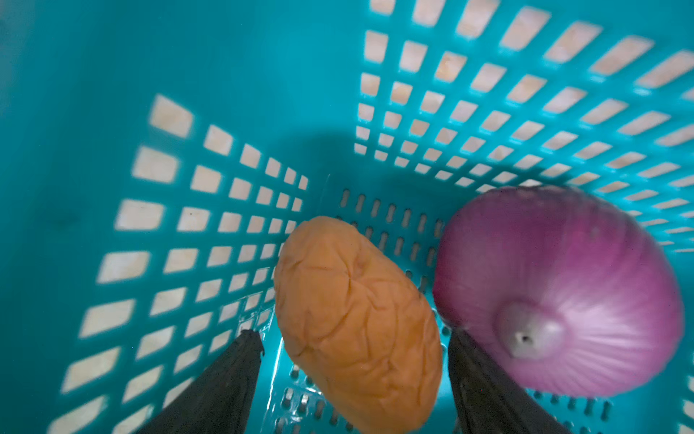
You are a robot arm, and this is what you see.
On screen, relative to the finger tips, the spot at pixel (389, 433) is lower.
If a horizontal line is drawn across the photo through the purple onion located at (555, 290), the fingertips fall below it.
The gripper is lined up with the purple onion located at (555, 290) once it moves 6 cm to the right and 4 cm up.
